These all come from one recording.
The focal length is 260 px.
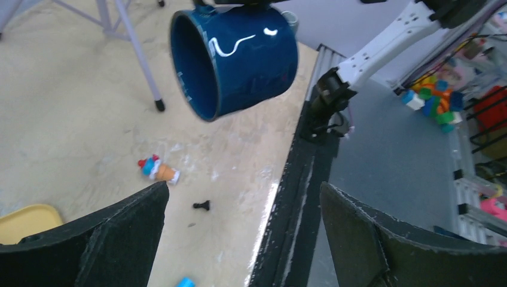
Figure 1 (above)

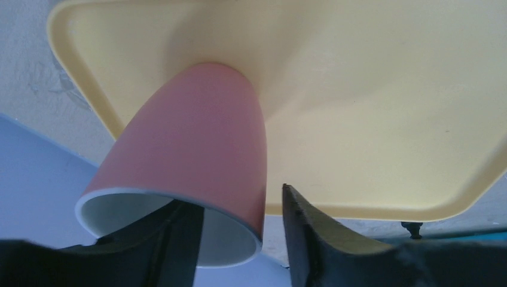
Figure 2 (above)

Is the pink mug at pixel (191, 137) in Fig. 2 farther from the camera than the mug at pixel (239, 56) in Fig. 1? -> nope
